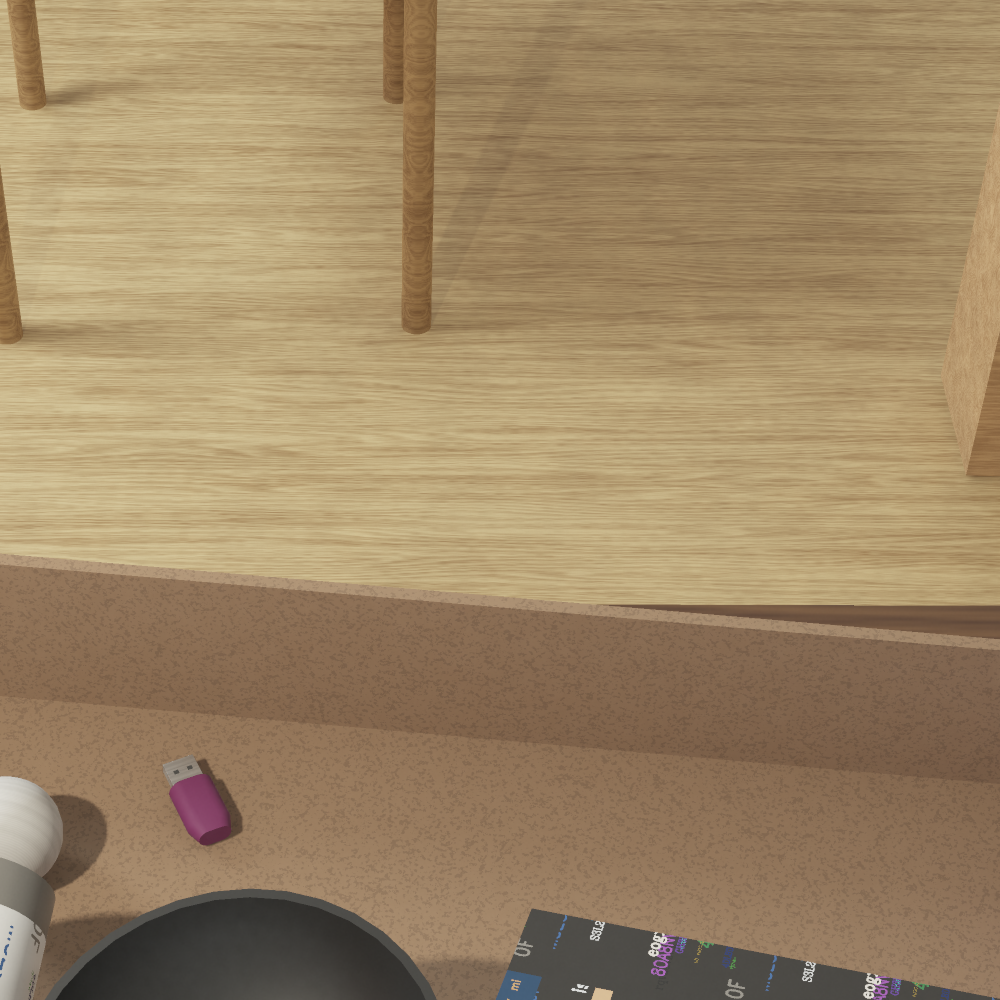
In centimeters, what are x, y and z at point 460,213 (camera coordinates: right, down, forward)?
(-3.9, -28.6, 234.8)

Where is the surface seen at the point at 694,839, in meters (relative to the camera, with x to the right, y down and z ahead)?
(0.071, 0.124, 0.857)

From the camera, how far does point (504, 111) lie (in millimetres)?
2480

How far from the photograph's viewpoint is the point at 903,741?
0.869 metres

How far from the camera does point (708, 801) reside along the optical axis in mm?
870

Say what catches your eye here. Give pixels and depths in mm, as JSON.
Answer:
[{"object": "USB stick", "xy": [197, 801], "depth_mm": 849}]

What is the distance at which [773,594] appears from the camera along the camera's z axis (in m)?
1.978

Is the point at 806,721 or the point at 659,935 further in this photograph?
the point at 806,721

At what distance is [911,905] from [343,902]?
202 millimetres

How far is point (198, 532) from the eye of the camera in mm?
2008

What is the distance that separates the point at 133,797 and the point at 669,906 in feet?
0.654

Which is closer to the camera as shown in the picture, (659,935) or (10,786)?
(659,935)

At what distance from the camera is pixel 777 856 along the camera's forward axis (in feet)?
2.797

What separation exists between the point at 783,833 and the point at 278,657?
0.643 ft

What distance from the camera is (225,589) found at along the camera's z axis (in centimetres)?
84.4

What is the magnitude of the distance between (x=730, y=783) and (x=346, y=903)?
0.152 meters

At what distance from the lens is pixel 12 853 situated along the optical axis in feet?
2.639
